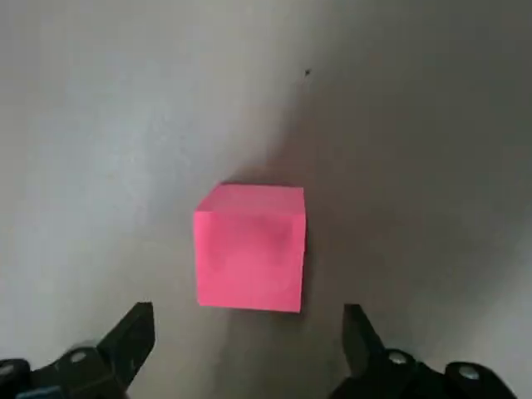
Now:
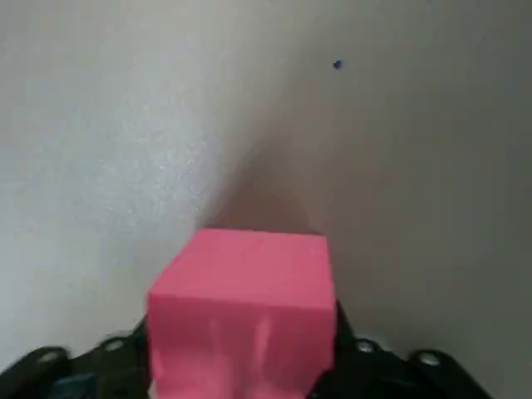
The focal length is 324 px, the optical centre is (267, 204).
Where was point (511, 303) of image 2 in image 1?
[427, 230]
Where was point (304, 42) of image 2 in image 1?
[286, 52]
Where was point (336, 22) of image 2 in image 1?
[307, 39]
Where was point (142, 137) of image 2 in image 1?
[174, 116]
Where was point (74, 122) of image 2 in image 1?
[124, 106]
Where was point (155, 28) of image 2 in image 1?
[184, 41]
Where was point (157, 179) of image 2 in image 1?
[184, 147]
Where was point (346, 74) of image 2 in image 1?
[314, 73]
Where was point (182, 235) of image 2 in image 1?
[201, 187]
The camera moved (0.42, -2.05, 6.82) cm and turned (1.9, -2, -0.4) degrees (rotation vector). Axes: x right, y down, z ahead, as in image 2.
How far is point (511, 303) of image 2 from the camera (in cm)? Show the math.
Same point in image 1: (427, 230)
Lens distortion: small
Corrected for the turn = (427, 230) rotated by (-1.9, 2, 0.4) degrees = (442, 243)
Disparity in x = 442 - 511 = -69 px
Pixels from centre = 442 - 267 = 175 px
Depth = (focal length * move right - pixels from centre * move ahead) / disparity = (324 * 0.42 - 175 * 6.82) / (-69) = (136.08 - 1193.5) / (-69) = -1057.42 / (-69) = 15.3 cm
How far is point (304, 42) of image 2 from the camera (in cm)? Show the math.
Same point in image 1: (286, 52)
Lens distortion: small
Corrected for the turn = (286, 52) rotated by (-1.9, 2, 0.4) degrees = (298, 65)
Disparity in y = 65 - 42 = 23 px
Pixels from centre = 65 - 204 = -139 px
Depth = (focal length * move down - pixels from centre * move ahead) / disparity = (324 * (-2.05) - (-139) * 6.82) / 23 = (-664.2 - (-947.98)) / 23 = 283.78 / 23 = 12.3 cm
